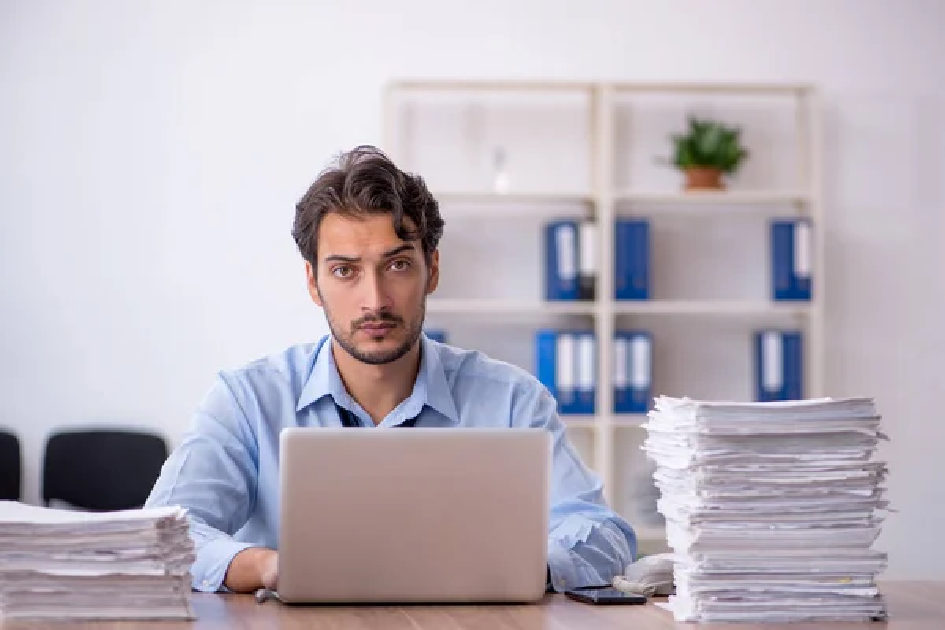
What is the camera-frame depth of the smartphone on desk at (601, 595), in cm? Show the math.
Edge pixels: (566, 595), (645, 596)
Actual size across the line of sight ~ 11.6 cm
Apparent size = sqrt((645 - 566)**2 + (596 - 595)**2) = 79 px
Focal length ~ 1340 px
Distance = focal length * actual size / apparent size = 1340 * 11.6 / 79 = 196.8 cm
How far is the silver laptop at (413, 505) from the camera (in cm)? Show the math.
Edge pixels: (280, 515), (547, 515)
Actual size across the line of sight ~ 36.9 cm
Apparent size = 547 - 280 = 267 px
Distance = focal length * actual size / apparent size = 1340 * 36.9 / 267 = 185.2 cm
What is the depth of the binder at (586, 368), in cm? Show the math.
Edge pixels: (586, 332), (585, 414)
Actual size across the line of sight ~ 29.3 cm
Apparent size = sqrt((586 - 585)**2 + (414 - 332)**2) = 82 px
Distance = focal length * actual size / apparent size = 1340 * 29.3 / 82 = 478.8 cm
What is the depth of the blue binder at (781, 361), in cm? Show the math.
Edge pixels: (778, 330), (778, 400)
Actual size across the line of sight ~ 25.7 cm
Apparent size = 400 - 330 = 70 px
Distance = focal length * actual size / apparent size = 1340 * 25.7 / 70 = 492.0 cm
